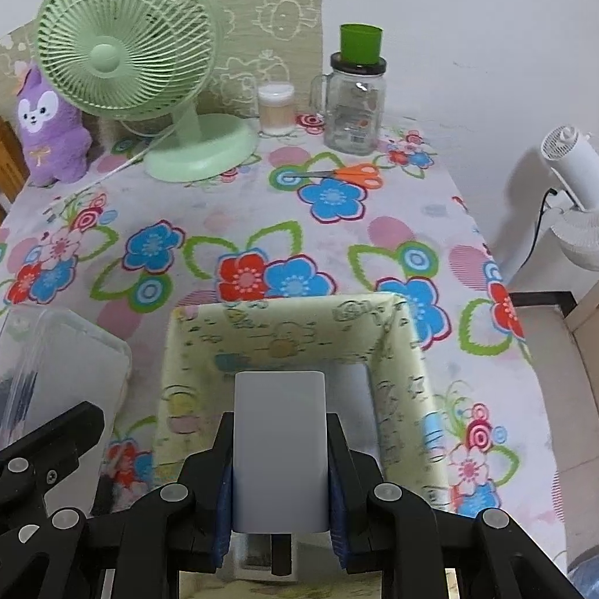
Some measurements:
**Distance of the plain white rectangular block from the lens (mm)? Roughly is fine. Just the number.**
96

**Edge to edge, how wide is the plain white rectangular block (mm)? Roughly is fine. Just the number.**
25

